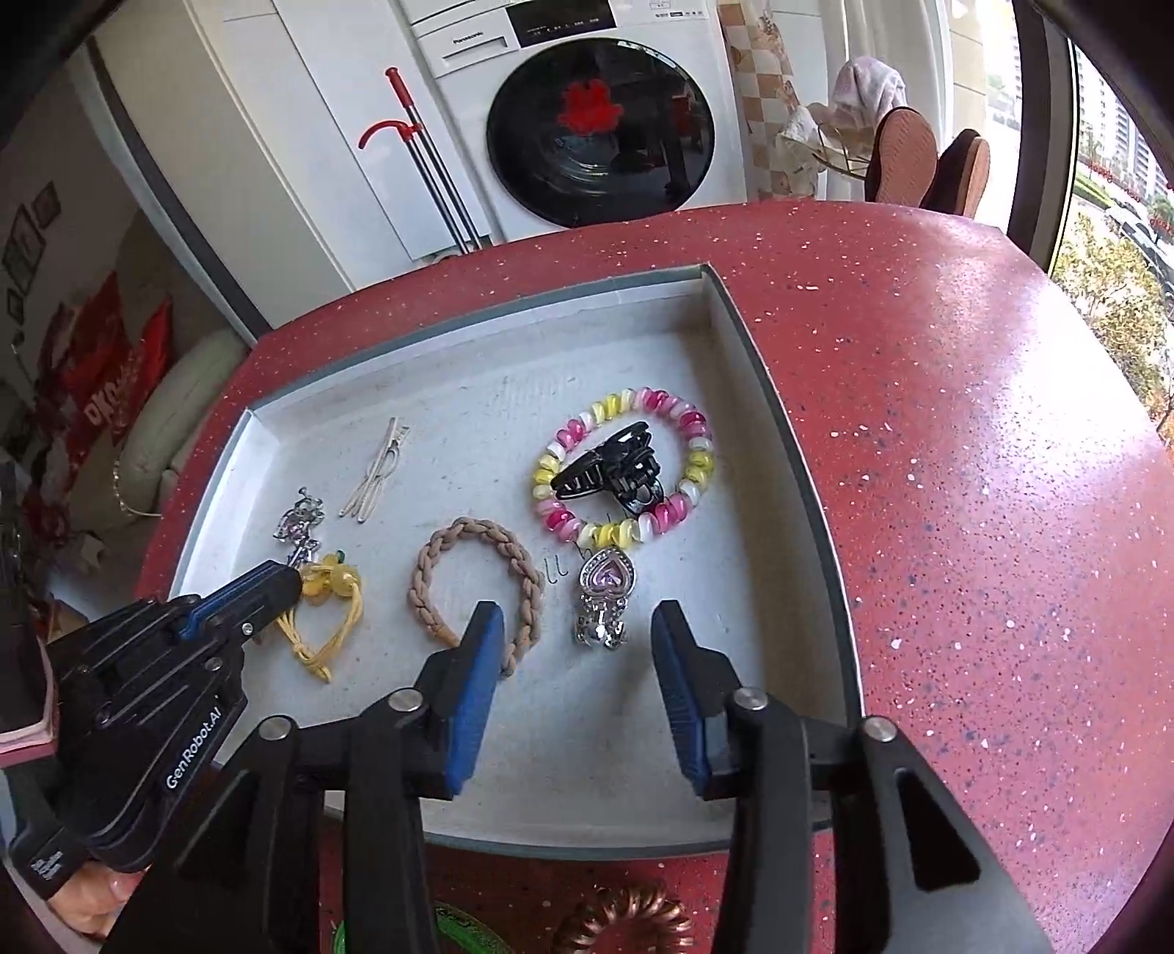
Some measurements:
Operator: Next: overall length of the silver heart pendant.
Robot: 3.1 centimetres.
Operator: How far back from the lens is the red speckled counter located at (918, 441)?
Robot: 14.5 centimetres.
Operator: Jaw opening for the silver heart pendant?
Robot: 1.6 centimetres.
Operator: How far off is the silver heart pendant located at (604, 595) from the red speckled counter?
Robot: 14.2 centimetres.
